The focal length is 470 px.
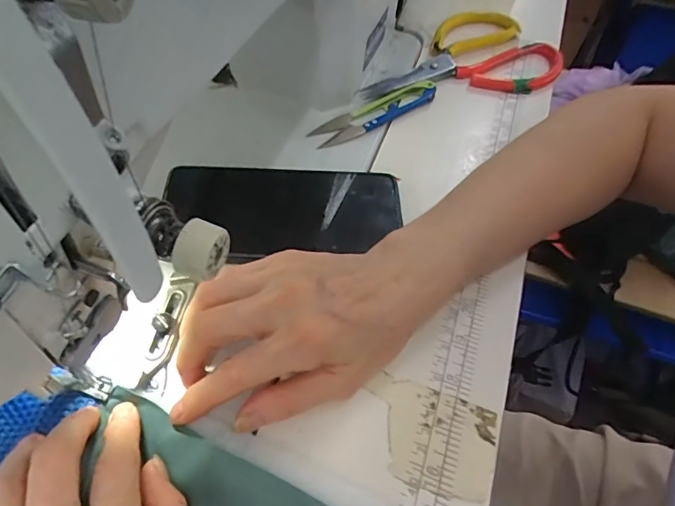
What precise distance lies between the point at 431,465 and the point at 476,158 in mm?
234

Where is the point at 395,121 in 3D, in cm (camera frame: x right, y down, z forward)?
(4.8, -11.0, 39.0)

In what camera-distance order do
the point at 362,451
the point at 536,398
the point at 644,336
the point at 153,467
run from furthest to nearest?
the point at 536,398
the point at 644,336
the point at 362,451
the point at 153,467

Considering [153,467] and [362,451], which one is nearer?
[153,467]

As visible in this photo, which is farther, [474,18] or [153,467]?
[474,18]

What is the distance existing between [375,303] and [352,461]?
3.22 inches

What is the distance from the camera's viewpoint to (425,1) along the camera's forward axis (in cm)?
53.5

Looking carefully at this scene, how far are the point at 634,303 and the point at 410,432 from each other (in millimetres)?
453

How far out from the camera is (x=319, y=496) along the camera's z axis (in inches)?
8.90

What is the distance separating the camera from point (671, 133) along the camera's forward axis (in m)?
0.31

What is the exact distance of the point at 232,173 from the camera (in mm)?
334

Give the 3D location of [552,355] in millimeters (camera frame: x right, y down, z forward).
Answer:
(310, 149, 689)

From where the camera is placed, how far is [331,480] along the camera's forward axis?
23.2cm

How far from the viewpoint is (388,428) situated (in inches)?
9.90

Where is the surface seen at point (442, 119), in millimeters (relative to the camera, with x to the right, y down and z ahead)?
(87, -111, 393)

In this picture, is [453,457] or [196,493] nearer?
[196,493]

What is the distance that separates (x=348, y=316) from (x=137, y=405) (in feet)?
0.40

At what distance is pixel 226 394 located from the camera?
0.23m

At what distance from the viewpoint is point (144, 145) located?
0.16 m

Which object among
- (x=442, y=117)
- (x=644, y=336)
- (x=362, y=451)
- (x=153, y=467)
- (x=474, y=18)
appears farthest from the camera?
(x=644, y=336)

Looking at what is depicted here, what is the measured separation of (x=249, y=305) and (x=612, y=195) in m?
0.26

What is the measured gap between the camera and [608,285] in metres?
0.59

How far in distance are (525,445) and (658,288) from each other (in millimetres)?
330
